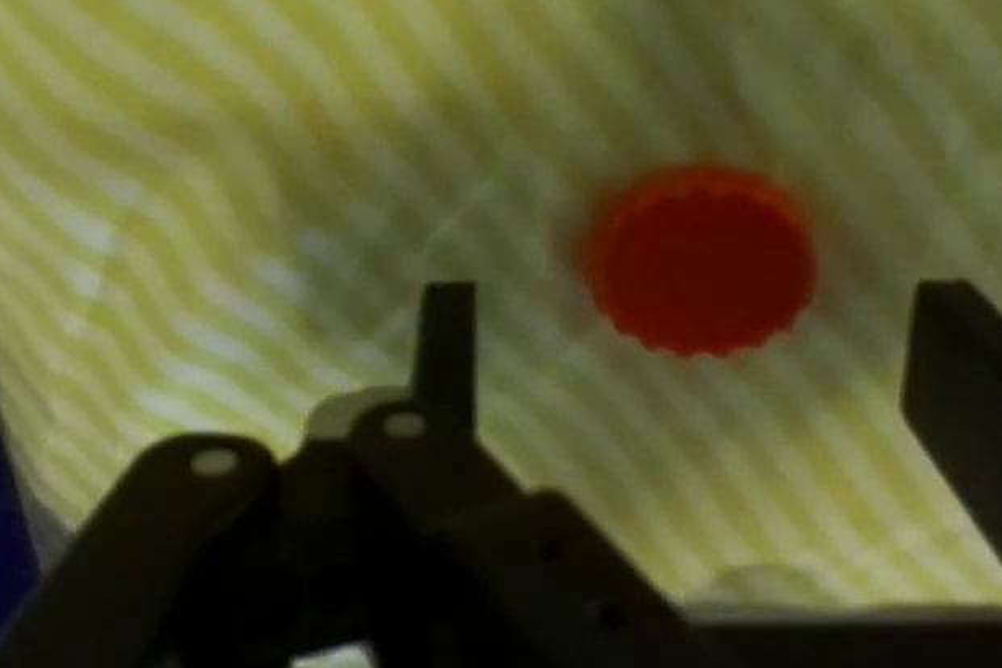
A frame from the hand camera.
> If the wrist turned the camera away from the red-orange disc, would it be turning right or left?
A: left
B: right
A
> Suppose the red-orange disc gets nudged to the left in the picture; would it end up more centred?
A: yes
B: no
A
